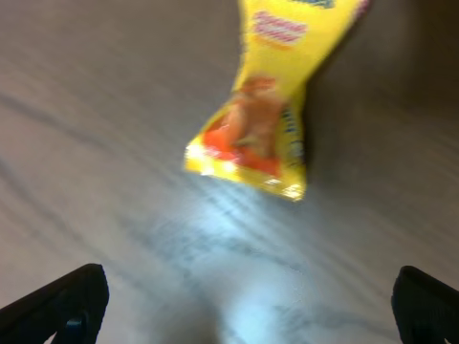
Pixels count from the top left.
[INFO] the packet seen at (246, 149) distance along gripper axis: 2.7 in.
